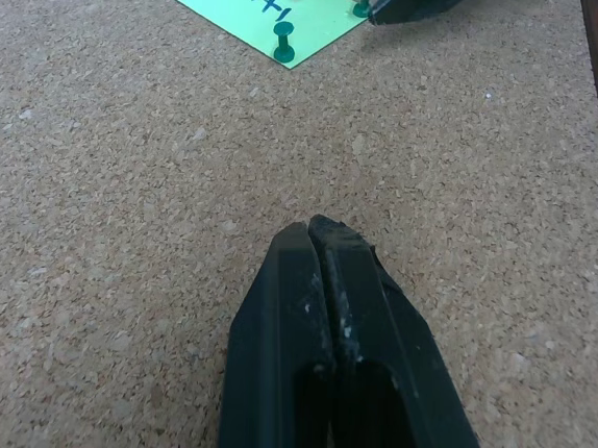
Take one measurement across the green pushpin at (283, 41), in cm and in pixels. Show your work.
Physical size: about 1.3 cm
Opposite edges: (283, 22), (283, 61)
Size in pixels = 61 - 22 = 39 px
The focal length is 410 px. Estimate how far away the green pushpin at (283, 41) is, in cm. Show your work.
Distance = focal length * physical size / size in pixels = 410 * 1.3 / 39 = 13.7 cm
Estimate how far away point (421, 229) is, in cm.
10.5
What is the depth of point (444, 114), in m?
0.129
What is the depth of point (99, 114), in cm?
13.5
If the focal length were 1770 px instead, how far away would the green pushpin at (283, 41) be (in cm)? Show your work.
Distance = focal length * physical size / size in pixels = 1770 * 1.3 / 39 = 59.0 cm
